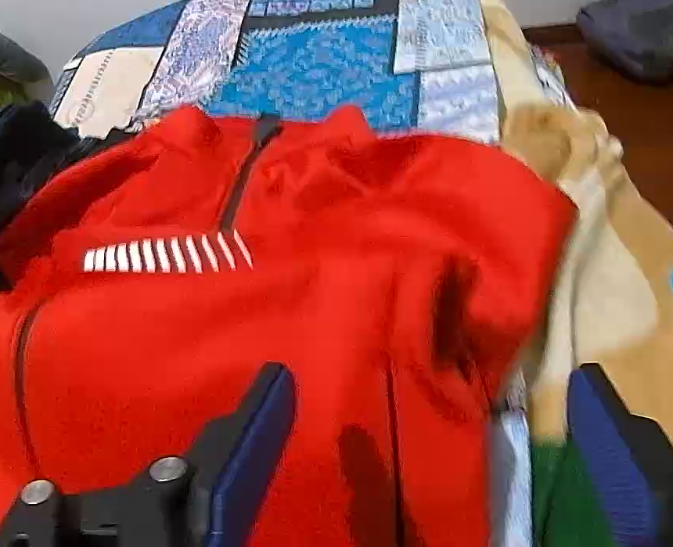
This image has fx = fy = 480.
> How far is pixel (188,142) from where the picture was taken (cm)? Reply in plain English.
The distance from the camera to pixel (188,142) is 41.5 centimetres.
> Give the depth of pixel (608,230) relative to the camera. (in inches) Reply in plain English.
From the lens, pixel (608,230) is about 10.8 inches away.
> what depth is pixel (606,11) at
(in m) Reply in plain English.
In this image, the depth of pixel (606,11) is roughly 1.054 metres.
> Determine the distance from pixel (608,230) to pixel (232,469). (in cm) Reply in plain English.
Going straight from pixel (608,230) to pixel (232,469) covers 28.2 centimetres.
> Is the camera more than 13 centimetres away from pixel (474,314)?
yep
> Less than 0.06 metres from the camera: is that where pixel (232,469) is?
nope
